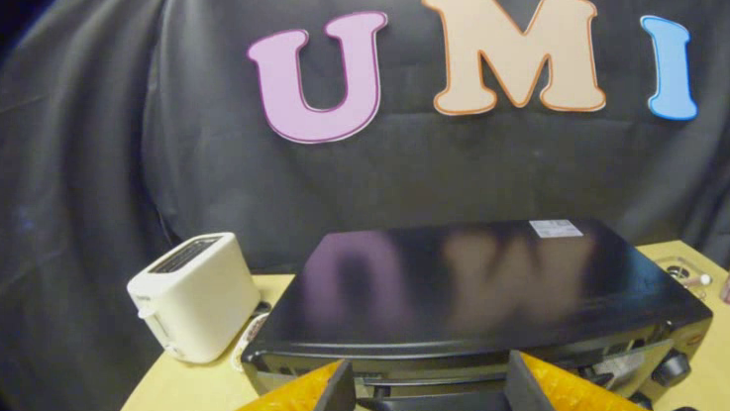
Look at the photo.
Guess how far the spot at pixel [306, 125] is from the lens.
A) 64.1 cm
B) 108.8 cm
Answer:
A
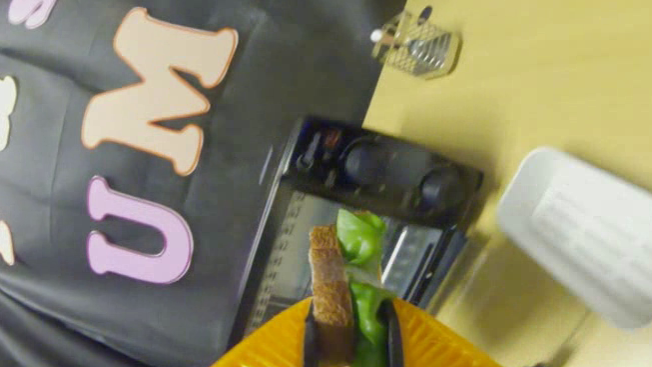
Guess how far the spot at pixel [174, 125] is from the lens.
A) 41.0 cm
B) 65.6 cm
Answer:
B
